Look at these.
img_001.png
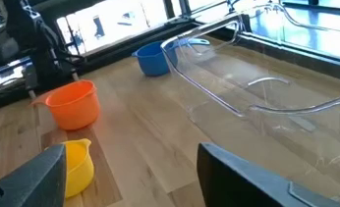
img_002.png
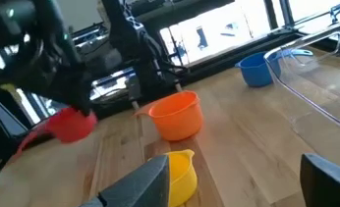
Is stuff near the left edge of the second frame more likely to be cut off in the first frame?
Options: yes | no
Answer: yes
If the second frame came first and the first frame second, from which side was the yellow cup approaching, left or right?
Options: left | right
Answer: right
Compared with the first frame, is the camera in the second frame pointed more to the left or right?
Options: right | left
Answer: left
